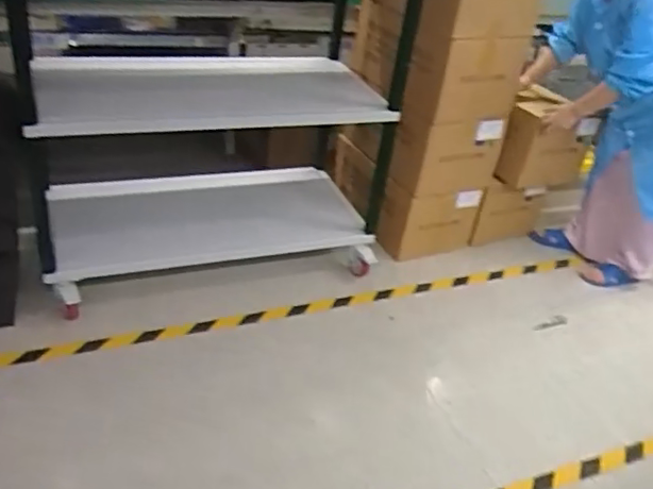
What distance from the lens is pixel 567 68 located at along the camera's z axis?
2138 mm

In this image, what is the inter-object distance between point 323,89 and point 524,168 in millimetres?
739

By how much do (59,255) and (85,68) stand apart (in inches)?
23.16

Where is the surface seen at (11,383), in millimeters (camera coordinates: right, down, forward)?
(-779, 343, 1557)

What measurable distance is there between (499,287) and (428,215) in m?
0.341

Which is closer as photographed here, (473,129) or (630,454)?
(630,454)

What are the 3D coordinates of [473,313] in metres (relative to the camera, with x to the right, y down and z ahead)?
(0.458, 0.213, 1.962)

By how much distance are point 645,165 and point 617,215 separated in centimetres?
19.5

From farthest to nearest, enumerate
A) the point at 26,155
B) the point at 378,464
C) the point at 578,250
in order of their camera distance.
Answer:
the point at 578,250
the point at 26,155
the point at 378,464

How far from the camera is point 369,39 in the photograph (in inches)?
84.71

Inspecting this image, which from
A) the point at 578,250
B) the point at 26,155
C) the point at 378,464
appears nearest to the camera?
the point at 378,464

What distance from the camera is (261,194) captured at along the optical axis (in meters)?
2.194

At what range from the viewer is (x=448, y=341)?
1850 mm

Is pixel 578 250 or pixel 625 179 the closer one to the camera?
pixel 625 179

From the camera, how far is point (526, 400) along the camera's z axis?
1.690 meters

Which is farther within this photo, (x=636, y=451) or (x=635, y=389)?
(x=635, y=389)

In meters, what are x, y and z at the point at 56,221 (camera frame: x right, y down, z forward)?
(-0.781, -0.066, 1.827)

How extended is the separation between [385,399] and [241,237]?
665 millimetres

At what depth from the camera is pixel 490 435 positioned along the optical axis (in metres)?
1.583

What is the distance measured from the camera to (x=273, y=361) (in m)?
1.722

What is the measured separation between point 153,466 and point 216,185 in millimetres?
1086

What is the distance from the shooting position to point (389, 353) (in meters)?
1.798

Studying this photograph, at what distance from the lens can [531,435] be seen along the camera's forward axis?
159.2 centimetres
